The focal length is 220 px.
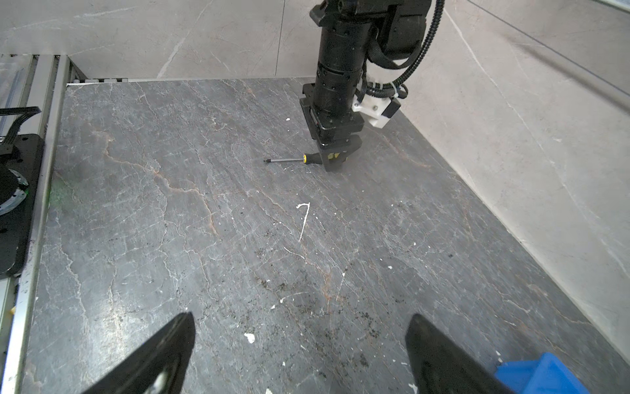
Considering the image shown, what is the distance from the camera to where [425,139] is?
1.753 ft

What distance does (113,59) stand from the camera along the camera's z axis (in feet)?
1.46

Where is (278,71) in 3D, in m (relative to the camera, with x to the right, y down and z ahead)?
(-0.071, -0.329, 0.622)

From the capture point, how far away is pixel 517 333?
12.41 inches

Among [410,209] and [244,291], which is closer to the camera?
[244,291]

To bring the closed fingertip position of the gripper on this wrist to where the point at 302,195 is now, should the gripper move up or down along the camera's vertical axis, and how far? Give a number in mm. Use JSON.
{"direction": "up", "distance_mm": 51}

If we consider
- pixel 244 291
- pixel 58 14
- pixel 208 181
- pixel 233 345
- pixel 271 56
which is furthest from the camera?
pixel 271 56

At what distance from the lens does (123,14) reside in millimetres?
404

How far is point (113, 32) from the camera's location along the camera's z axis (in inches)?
16.34

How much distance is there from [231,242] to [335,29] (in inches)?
10.42

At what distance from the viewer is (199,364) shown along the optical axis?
0.22 metres

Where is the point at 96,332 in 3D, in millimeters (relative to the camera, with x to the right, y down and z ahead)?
(-206, 127, 219)

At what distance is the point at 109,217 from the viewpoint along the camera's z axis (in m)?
0.28

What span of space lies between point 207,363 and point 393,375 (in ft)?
0.68

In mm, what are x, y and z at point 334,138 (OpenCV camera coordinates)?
(44, -75, 306)

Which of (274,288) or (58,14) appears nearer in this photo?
(274,288)

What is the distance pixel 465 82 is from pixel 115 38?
715 mm

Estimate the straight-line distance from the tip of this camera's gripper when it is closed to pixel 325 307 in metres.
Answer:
0.20

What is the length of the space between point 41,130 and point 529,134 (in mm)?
797

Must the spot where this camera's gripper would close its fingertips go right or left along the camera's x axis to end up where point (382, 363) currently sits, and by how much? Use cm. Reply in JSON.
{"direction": "right", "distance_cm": 9.5}

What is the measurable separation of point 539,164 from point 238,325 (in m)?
0.55

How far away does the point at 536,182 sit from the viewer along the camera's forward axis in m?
0.40

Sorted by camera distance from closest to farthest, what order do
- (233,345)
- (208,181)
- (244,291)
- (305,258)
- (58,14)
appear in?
(233,345) < (244,291) < (305,258) < (208,181) < (58,14)

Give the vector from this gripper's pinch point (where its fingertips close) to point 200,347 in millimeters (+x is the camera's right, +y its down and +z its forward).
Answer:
(-106, 98, 136)

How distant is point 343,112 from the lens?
11.75 inches

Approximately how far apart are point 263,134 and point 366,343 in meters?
0.35

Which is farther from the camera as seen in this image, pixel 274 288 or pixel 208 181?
pixel 208 181
